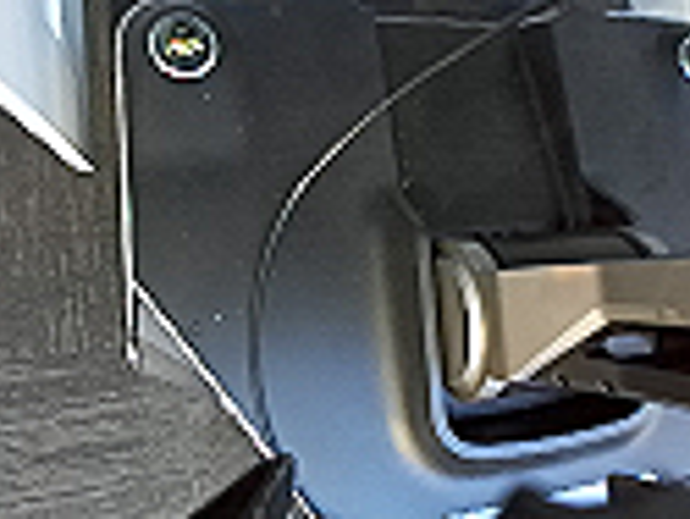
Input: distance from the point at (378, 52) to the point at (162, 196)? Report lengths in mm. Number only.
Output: 232
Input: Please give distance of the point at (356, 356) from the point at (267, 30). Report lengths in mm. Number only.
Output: 289
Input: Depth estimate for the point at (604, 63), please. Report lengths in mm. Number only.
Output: 517
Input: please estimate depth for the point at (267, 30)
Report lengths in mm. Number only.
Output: 434
